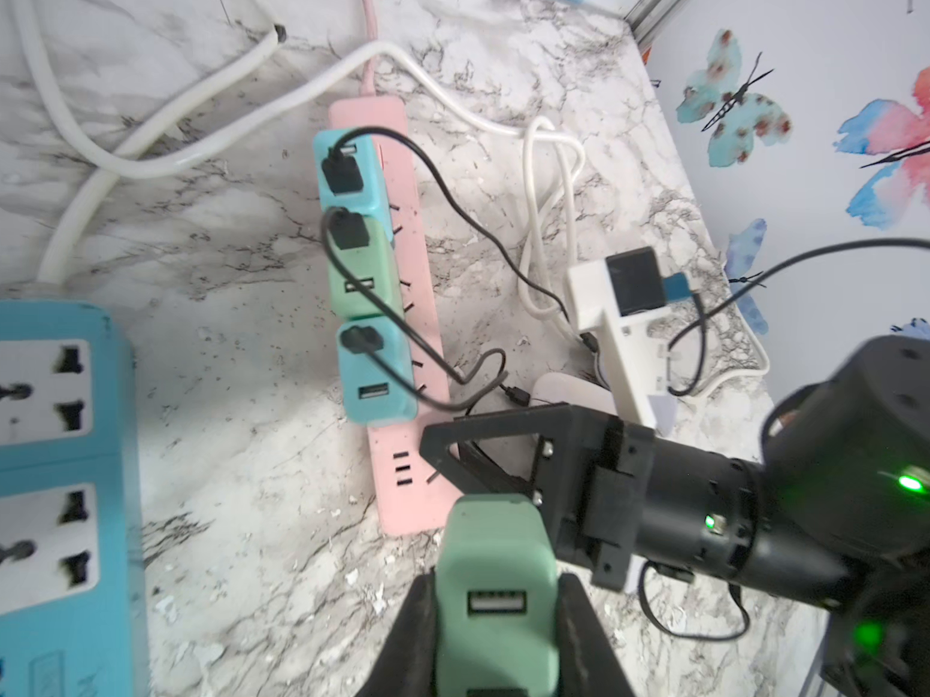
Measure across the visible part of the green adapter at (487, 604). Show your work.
Actual size ≈ 2.1 cm
Edge pixels: (437, 604), (556, 604)
Size in the image = 556 - 437 = 119 px
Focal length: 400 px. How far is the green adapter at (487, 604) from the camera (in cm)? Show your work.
Distance = focal length × actual size / size in the image = 400 × 2.1 / 119 = 7.1 cm
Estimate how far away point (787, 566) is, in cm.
16.3
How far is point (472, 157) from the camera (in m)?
0.317
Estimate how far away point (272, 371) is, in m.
0.209
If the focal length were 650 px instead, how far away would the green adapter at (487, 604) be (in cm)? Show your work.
Distance = focal length × actual size / size in the image = 650 × 2.1 / 119 = 11.5 cm
